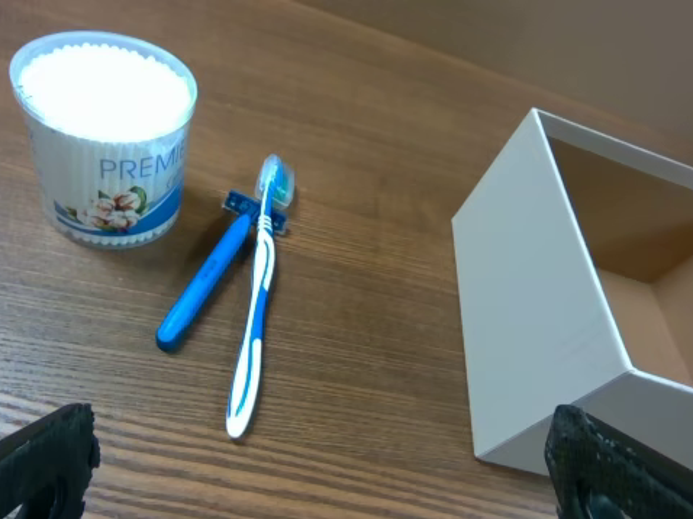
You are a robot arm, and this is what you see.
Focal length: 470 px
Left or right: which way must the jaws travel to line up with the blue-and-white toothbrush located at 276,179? left
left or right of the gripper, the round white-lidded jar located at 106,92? left
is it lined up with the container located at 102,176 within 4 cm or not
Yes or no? no
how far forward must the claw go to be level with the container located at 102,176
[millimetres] around 141 mm
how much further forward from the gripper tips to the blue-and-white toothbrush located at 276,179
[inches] around 9.0 in
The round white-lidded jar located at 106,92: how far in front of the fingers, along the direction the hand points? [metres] around 0.161 m
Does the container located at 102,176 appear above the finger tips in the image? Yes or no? yes
